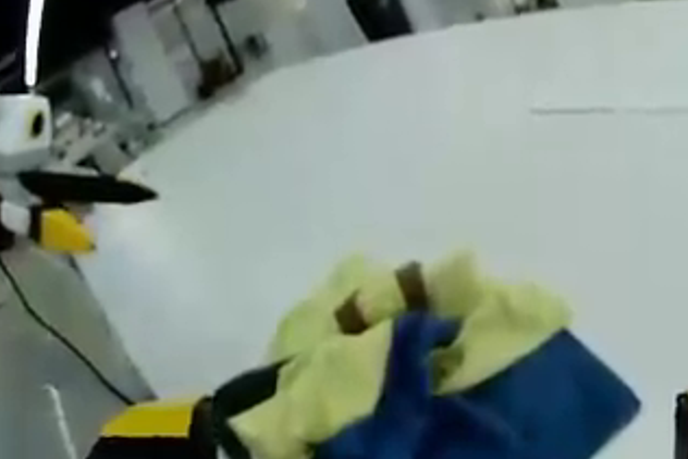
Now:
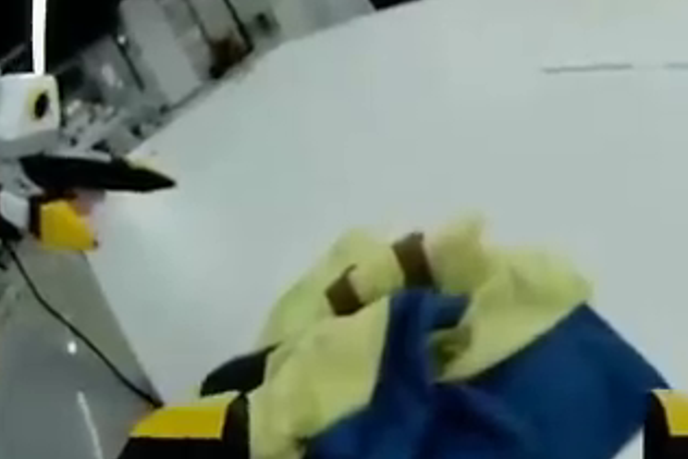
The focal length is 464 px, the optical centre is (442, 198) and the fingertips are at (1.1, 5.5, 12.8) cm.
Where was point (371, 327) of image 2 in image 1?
[376, 345]
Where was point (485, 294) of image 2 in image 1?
[476, 318]
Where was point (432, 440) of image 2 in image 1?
[428, 445]
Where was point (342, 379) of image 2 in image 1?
[350, 391]
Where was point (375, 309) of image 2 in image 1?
[380, 330]
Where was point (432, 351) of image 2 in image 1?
[430, 367]
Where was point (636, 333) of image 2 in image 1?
[611, 354]
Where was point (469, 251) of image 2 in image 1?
[462, 280]
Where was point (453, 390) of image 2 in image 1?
[448, 401]
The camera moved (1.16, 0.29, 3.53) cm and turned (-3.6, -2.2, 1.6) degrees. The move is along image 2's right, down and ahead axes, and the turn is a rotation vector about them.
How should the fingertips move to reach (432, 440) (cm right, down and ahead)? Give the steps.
Match in image 1: (428, 445)
Lens distortion: too large to triangulate
Depth ≈ 22.7 cm
Right of the camera ≈ -0.6 cm
Down from the camera ≈ 13.2 cm
Offset = (right, down, depth) - fingertips = (-0.6, 13.2, 22.7) - (1.1, 5.5, 12.8) = (-1.7, 7.7, 9.9) cm
Between the fingers? no
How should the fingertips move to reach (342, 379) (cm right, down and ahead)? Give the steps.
Match in image 1: (350, 391)
Lens distortion: large, but it mostly cancels out here
With the camera's turn undone = (350, 391) rotated by (3.6, 2.2, -1.6) degrees = (375, 359)
Disparity in x = 375 - 342 = 33 px
Pixels from centre = 375 - 442 = -67 px
Depth = (focal length × move right - pixels from centre × move ahead) / disparity = (464 × 1.16 - (-67) × 3.53) / 33 = (538.24 - (-236.51)) / 33 = 774.75 / 33 = 23.5 cm
Right of the camera ≈ -5.4 cm
Down from the camera ≈ 9.9 cm
Offset = (right, down, depth) - fingertips = (-5.4, 9.9, 23.5) - (1.1, 5.5, 12.8) = (-6.5, 4.4, 10.7) cm
Between the fingers? no
